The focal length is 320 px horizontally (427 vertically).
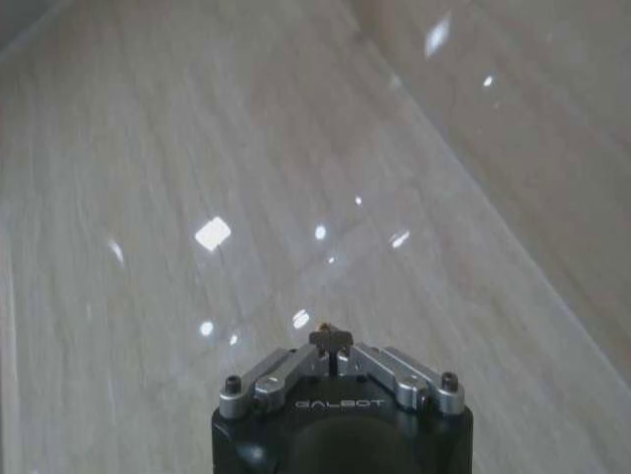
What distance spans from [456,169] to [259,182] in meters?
0.42

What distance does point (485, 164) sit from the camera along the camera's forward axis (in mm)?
542

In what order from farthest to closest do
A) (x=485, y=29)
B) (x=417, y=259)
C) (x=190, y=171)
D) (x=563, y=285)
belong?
(x=190, y=171), (x=417, y=259), (x=563, y=285), (x=485, y=29)

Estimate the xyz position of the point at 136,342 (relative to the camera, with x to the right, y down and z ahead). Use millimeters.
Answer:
(-401, 177, 713)

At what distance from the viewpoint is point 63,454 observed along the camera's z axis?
26.65 inches

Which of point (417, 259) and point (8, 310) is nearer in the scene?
point (417, 259)

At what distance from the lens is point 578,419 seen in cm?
45.2

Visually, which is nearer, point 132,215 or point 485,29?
point 485,29

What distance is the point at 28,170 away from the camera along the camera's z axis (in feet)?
3.30

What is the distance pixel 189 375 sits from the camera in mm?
652

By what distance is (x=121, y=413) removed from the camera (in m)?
0.67

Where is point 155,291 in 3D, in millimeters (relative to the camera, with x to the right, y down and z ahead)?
(-370, 94, 737)

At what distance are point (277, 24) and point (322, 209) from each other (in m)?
0.47

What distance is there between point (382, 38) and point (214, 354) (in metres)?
0.62

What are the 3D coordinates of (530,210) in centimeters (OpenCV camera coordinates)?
(32.6, -3.1, 48.3)

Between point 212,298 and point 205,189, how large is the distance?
217 millimetres

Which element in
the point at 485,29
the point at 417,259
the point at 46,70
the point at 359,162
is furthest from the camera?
the point at 46,70

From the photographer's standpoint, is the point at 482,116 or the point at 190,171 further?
the point at 190,171

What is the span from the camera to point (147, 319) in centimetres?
72.1

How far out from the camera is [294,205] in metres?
0.70

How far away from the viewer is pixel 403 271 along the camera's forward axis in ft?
1.95

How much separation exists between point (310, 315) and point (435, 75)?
39.9 centimetres

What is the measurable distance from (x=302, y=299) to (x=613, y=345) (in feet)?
1.59
